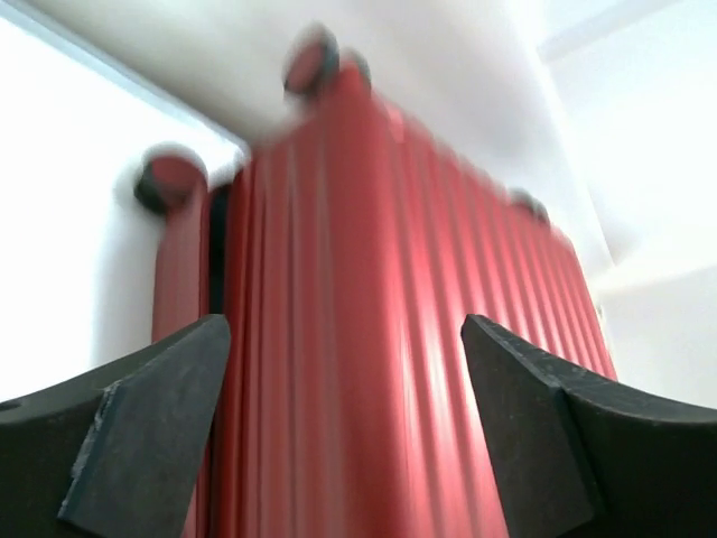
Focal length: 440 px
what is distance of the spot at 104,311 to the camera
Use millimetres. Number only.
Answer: 348
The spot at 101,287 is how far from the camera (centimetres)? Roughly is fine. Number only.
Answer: 35
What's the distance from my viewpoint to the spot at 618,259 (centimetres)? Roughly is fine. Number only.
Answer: 77
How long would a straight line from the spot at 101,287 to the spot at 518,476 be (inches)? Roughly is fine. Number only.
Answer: 14
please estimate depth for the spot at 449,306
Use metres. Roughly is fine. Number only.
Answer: 0.28
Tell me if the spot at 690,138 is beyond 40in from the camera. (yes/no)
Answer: No
